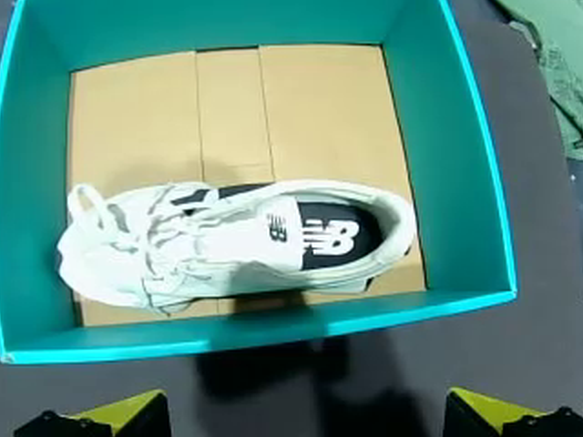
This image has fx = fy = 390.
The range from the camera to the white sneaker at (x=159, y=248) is 26 centimetres.
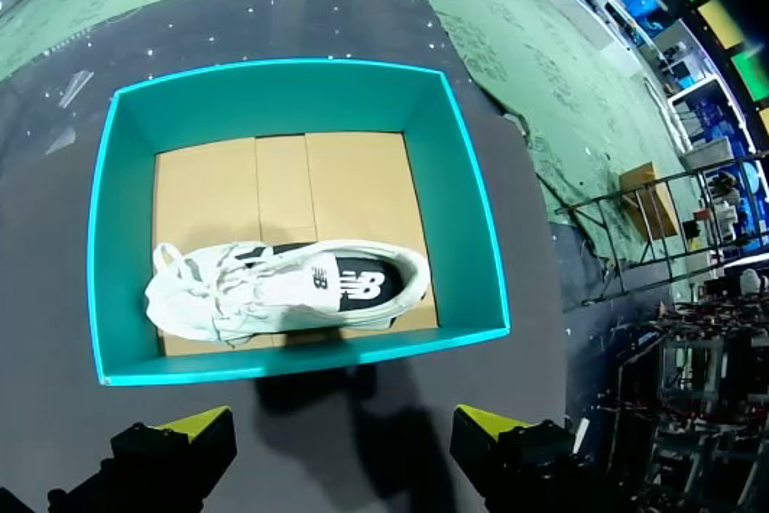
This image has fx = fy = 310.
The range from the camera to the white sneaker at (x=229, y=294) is 26 centimetres.
